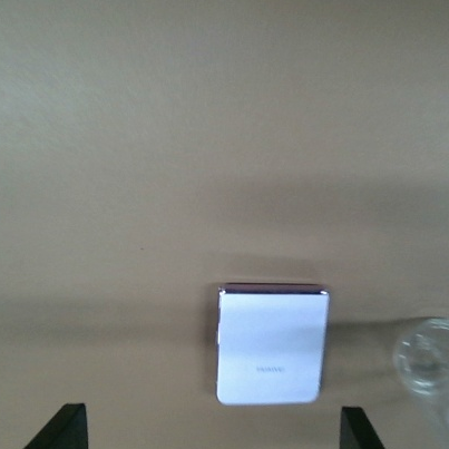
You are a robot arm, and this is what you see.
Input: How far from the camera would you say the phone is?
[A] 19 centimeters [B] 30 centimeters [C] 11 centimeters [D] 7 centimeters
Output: B
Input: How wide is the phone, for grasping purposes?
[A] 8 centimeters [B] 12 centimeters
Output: A
